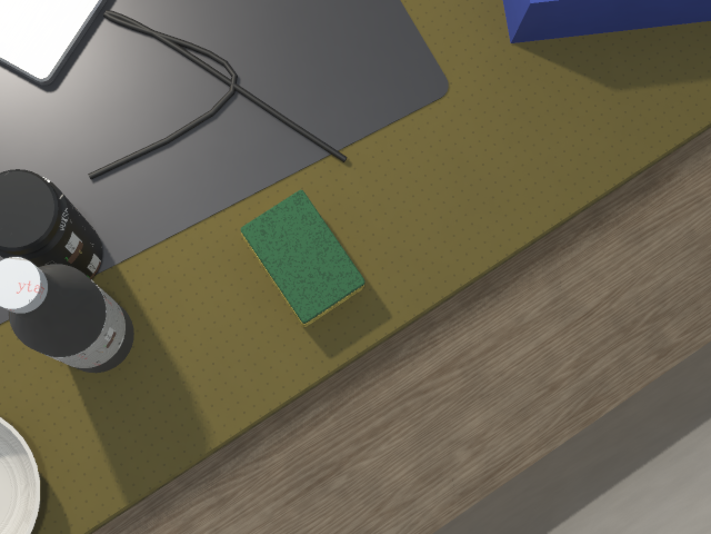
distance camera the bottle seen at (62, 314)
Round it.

61 centimeters

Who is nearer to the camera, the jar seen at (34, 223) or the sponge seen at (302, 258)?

the jar

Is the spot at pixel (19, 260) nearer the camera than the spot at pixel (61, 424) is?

yep

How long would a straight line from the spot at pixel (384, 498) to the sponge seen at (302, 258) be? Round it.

74 centimeters

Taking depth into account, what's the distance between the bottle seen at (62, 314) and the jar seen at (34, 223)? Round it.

8 centimeters

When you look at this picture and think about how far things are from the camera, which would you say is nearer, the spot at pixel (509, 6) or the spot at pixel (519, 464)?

the spot at pixel (509, 6)

